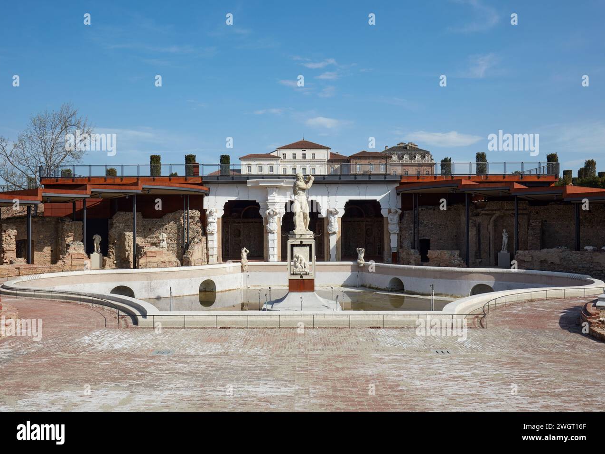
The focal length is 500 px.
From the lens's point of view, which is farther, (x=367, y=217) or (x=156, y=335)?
(x=367, y=217)

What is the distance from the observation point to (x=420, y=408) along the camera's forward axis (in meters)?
9.29

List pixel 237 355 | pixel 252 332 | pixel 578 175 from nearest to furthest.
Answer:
pixel 237 355
pixel 252 332
pixel 578 175

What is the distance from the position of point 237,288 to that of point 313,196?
12347 millimetres

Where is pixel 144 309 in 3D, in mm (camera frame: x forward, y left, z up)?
(17502, 5500, -2882)

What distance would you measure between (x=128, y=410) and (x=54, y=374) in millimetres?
3437

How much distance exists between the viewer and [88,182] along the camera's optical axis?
138 feet

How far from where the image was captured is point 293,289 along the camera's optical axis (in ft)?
77.0

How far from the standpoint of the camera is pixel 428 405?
947 centimetres

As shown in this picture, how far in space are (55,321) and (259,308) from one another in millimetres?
11390

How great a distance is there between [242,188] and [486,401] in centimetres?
3480

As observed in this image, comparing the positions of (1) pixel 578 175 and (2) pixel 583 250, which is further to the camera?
(1) pixel 578 175

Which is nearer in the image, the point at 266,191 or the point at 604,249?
the point at 604,249

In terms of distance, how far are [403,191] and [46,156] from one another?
35148 mm

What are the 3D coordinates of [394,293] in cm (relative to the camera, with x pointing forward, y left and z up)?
(3155, -574, -415)

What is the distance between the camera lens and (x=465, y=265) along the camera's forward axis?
35.0 meters

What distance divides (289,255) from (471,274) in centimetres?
1161

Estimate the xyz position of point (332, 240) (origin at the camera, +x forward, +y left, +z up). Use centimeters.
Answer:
(4251, -252, -114)

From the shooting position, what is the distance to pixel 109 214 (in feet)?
139

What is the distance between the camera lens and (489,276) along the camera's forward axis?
28041mm

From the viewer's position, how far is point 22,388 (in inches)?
410

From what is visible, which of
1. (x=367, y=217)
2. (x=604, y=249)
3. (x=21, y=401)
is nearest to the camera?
(x=21, y=401)

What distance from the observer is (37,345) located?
1407cm
